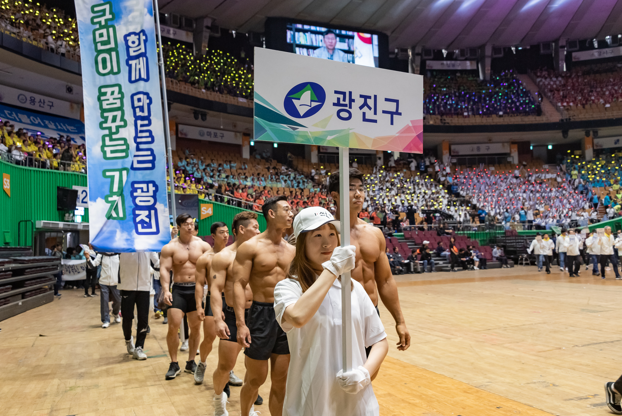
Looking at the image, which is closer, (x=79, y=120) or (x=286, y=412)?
(x=286, y=412)

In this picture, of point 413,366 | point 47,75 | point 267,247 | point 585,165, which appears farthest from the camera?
point 585,165

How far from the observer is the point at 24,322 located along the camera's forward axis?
33.9ft

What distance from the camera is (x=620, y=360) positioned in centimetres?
558

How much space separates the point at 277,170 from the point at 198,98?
6.17 metres

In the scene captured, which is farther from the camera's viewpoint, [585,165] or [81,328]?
[585,165]

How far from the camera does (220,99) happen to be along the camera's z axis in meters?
26.9

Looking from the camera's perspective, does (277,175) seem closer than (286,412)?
No

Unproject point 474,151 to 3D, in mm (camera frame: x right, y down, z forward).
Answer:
(12605, -4377, 36296)

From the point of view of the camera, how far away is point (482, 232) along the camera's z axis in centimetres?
2540

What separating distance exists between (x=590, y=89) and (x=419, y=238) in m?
21.9

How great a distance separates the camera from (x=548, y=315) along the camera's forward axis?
8.95m

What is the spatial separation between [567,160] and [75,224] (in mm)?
32395

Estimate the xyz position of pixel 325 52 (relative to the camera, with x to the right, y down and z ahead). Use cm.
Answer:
(93, -968, 2927)

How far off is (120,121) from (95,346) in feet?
12.8

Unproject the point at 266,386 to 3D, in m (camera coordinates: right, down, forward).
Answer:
(-0.50, 2.01, 5.31)

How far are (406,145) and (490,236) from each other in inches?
987

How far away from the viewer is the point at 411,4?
29441mm

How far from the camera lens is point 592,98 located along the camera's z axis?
3422cm

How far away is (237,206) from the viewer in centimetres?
2106

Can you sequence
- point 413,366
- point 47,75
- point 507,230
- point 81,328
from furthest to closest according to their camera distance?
point 507,230, point 47,75, point 81,328, point 413,366

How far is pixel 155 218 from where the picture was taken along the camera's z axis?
18.9 feet

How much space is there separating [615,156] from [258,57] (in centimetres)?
3755
